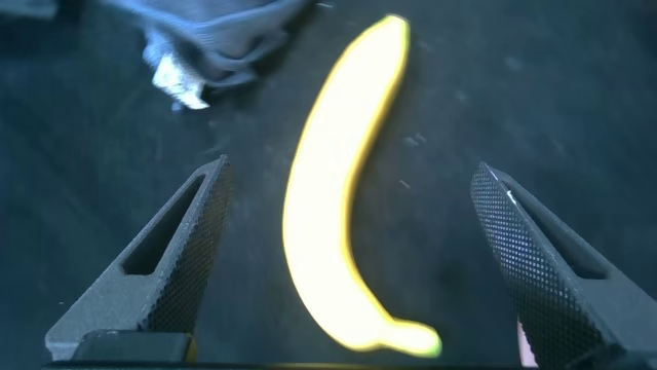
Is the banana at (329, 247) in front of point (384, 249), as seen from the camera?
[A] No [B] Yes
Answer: B
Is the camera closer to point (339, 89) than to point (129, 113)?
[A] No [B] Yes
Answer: B
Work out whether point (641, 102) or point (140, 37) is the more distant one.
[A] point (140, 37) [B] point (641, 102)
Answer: A
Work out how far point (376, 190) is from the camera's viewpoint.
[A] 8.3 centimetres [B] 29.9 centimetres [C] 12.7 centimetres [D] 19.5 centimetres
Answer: D
